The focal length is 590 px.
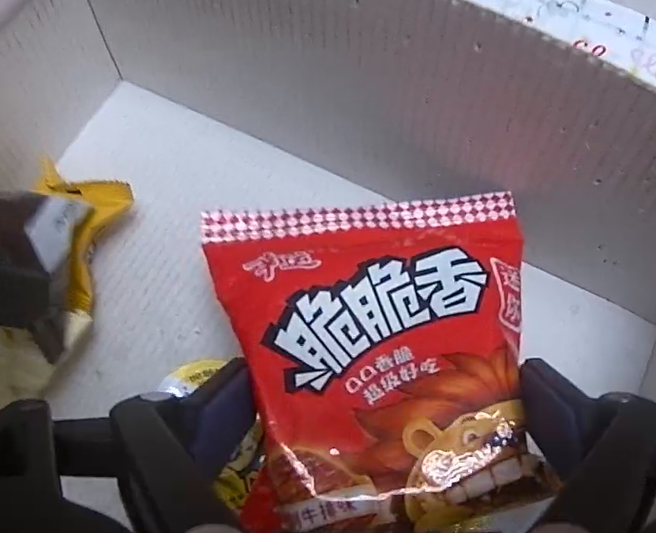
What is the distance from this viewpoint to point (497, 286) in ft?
0.46

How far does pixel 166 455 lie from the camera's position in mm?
78

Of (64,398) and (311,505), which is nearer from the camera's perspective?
(311,505)

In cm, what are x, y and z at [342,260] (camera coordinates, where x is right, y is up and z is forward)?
(0.4, 0.2, 14.2)

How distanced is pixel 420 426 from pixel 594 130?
94 millimetres

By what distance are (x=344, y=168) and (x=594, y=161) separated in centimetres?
10.6

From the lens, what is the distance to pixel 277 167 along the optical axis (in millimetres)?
247

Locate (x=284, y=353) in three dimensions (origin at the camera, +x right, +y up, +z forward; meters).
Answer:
(-0.010, -0.020, 0.133)

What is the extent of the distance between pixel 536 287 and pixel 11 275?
184mm

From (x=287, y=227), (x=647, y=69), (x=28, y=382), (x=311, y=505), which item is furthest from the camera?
(x=647, y=69)

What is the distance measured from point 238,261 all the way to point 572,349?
13.6 cm

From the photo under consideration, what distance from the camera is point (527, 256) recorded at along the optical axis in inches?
8.60

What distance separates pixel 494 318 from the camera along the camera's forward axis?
0.14 meters

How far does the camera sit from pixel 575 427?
98 millimetres

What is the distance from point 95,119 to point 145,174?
1.88 inches

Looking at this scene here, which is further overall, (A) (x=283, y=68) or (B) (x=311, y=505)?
(A) (x=283, y=68)

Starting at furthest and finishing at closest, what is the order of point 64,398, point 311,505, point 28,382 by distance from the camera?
point 64,398 → point 28,382 → point 311,505

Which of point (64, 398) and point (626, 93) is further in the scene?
point (64, 398)

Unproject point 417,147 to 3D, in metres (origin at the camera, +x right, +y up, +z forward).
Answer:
(0.031, 0.041, 0.200)

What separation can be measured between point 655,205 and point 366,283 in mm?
94

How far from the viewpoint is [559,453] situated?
0.10m

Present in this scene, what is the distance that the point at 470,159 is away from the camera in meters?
0.19

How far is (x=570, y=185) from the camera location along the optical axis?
0.568 feet
